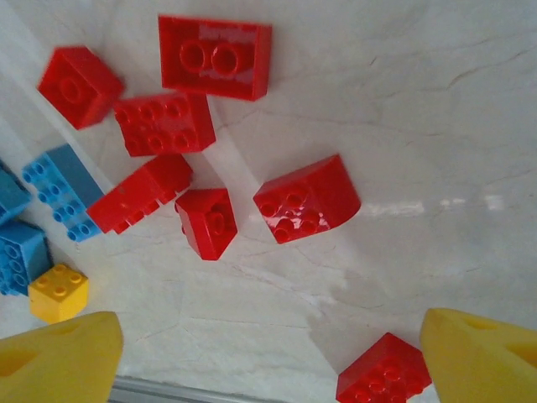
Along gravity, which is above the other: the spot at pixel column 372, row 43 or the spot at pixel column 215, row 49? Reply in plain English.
Of the spot at pixel column 372, row 43 and the spot at pixel column 215, row 49, the spot at pixel column 215, row 49 is higher.
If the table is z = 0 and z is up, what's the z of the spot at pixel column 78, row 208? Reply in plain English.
The spot at pixel column 78, row 208 is 2 cm above the table.
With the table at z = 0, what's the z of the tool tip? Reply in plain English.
The fingertips are 10 cm off the table.
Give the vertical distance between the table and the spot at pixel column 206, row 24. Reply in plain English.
Relative to the table, the height of the spot at pixel column 206, row 24 is 2 cm.
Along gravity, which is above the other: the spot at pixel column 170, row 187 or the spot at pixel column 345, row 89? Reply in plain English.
Of the spot at pixel column 170, row 187 and the spot at pixel column 345, row 89, the spot at pixel column 170, row 187 is higher.
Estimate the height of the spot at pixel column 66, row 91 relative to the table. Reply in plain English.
Measured up from the table, the spot at pixel column 66, row 91 is at 2 cm.
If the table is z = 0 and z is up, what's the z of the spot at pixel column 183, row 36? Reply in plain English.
Relative to the table, the height of the spot at pixel column 183, row 36 is 2 cm.
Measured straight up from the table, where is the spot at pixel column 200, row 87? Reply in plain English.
Measured up from the table, the spot at pixel column 200, row 87 is at 2 cm.
